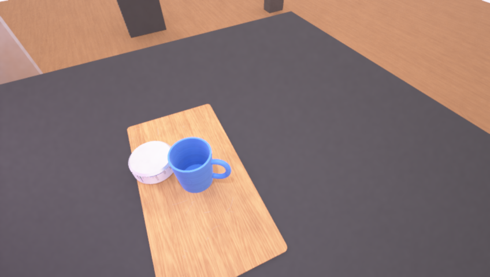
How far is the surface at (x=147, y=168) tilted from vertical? 90 degrees
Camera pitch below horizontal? 50 degrees
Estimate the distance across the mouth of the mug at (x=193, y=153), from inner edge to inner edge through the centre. 3 inches
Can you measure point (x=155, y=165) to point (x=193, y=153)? 3 inches
